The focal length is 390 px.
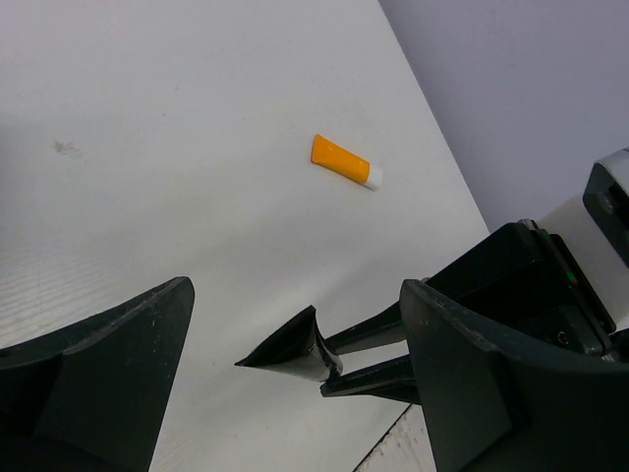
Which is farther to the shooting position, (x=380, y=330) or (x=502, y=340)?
(x=380, y=330)

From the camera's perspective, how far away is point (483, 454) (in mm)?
80

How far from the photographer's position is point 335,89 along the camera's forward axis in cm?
58.4

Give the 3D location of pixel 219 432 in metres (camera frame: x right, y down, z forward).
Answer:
(-0.087, 0.181, 0.363)

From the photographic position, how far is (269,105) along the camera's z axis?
0.501 meters

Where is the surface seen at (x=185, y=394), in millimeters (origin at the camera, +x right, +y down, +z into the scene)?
(-117, 142, 355)

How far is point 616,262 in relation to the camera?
0.533 feet

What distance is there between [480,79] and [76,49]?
643 mm

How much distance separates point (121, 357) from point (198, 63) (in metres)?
0.441

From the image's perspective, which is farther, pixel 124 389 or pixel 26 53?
pixel 26 53

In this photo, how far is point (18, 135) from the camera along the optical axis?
32.9 centimetres

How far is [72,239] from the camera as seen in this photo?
1.094 feet

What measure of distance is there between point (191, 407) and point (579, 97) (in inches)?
28.07

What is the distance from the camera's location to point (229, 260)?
41.4 cm

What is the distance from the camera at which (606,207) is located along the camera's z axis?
6.31 inches

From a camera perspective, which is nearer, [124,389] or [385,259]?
[124,389]

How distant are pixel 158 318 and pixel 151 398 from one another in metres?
0.024
